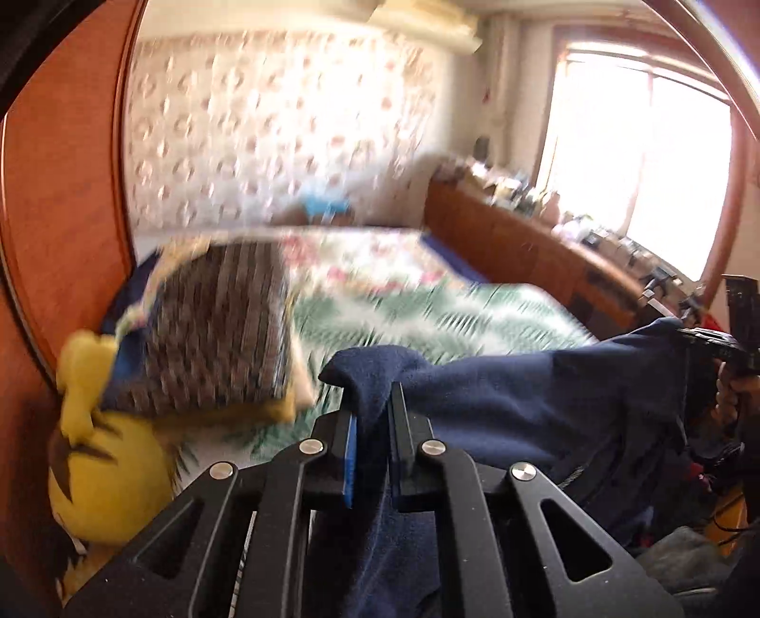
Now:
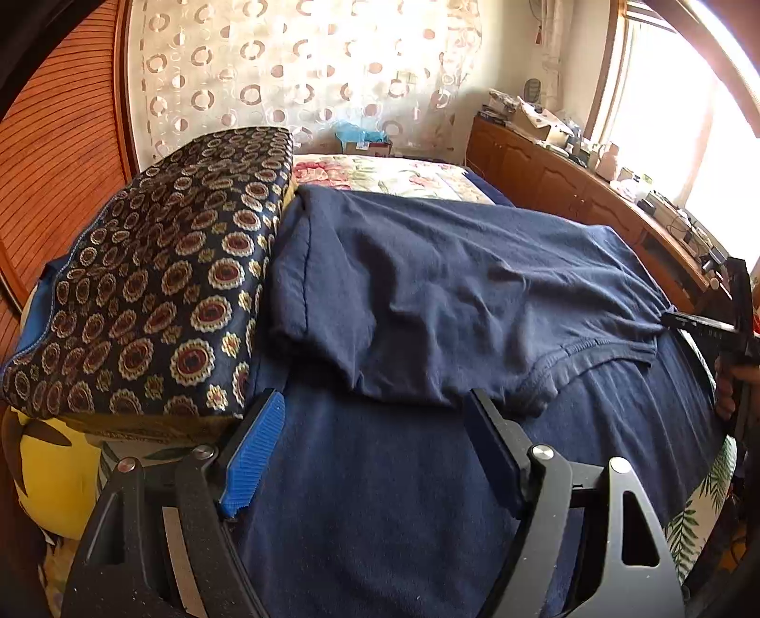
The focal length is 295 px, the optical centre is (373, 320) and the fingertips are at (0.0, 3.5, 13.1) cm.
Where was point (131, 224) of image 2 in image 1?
[190, 310]
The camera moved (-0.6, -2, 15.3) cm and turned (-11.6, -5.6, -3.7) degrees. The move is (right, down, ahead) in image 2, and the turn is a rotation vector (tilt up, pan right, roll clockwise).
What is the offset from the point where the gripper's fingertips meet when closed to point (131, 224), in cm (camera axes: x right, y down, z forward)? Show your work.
Same point in image 1: (190, 310)
Lens distortion: too large to triangulate
Depth by eye: about 14.6 cm
Right of the camera: about -17.0 cm
Down from the camera: about -6.7 cm
Offset = (right, down, depth) - fingertips = (-17.0, -6.7, 14.6) - (0.0, 3.5, 13.1) = (-17.0, -10.2, 1.5) cm
Between the fingers? no
